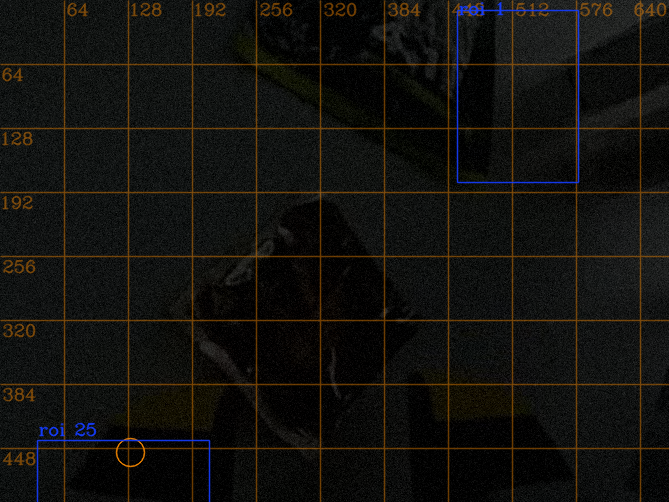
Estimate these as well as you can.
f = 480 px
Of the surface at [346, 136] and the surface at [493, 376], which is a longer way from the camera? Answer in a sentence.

Seen from the camera, of the surface at [346, 136] and the surface at [493, 376] the further one is the surface at [493, 376].

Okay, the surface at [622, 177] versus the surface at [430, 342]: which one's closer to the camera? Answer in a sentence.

Of the surface at [622, 177] and the surface at [430, 342], nearest the camera position is the surface at [430, 342].

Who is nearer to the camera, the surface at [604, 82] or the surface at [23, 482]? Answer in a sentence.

Depth-wise, of the surface at [604, 82] and the surface at [23, 482], the nearer is the surface at [23, 482].

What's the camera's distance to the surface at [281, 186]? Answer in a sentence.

The distance between the lens and the surface at [281, 186] is 0.148 meters.

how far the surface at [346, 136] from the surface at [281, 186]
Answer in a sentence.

The straight-line distance between the surface at [346, 136] and the surface at [281, 186] is 0.033 meters.

